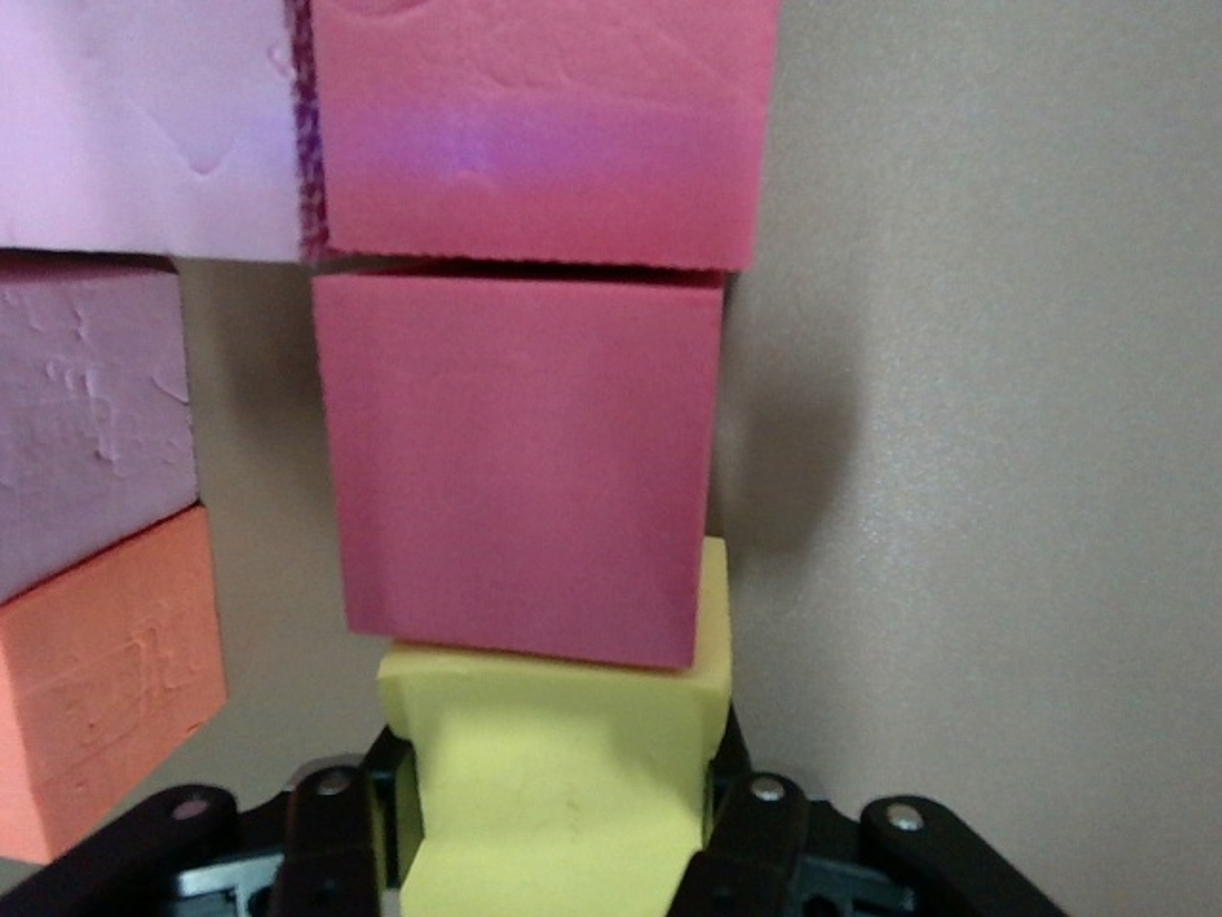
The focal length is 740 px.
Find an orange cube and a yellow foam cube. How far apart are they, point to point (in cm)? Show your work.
Orange cube: at (107, 669), depth ≈ 16.7 cm
Yellow foam cube: at (564, 763), depth ≈ 12.8 cm
Gap across the image ≈ 10.7 cm
Depth gap = 16.7 - 12.8 = 3.9 cm
Total distance = √(gap across the image² + depth gap²) = √(10.7² + 3.9²) = 11.4 cm
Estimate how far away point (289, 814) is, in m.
0.107
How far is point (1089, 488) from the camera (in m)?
0.157
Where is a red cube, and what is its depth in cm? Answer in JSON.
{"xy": [514, 469], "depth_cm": 11.0}
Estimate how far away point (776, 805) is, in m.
0.112
